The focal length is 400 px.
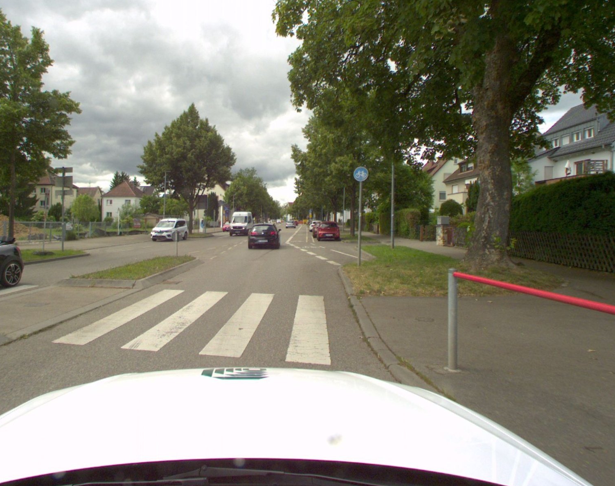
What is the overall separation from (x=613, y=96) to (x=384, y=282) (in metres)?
10.4

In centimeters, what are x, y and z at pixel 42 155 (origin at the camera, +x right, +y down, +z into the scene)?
(-1161, -374, 1529)

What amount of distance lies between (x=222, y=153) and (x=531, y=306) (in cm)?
3482

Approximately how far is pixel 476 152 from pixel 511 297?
3.65 m

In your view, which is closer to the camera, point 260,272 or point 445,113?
point 260,272

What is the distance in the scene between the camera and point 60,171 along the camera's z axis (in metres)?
15.6

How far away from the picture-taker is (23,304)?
6605 millimetres

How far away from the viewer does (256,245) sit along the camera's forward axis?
21249 mm

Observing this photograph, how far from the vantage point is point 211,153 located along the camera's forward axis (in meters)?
37.7

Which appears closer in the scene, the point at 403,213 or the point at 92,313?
the point at 92,313

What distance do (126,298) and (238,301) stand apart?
226 centimetres

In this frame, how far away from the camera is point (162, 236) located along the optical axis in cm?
2886

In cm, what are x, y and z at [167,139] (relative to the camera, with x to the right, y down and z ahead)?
(-1331, -963, 3527)

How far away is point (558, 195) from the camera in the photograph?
13073 millimetres

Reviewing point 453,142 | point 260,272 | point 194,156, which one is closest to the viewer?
point 260,272

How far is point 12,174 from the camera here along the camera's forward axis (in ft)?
46.2

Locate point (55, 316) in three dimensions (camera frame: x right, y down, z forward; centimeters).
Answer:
(-407, 119, 582)

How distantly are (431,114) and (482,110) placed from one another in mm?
2908

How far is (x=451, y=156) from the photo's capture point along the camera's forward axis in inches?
654

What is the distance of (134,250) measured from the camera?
20.0m

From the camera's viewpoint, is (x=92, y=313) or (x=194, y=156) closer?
(x=92, y=313)

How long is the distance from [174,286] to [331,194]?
143ft

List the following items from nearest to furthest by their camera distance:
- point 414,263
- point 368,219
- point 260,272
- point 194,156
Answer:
point 260,272 < point 414,263 < point 194,156 < point 368,219
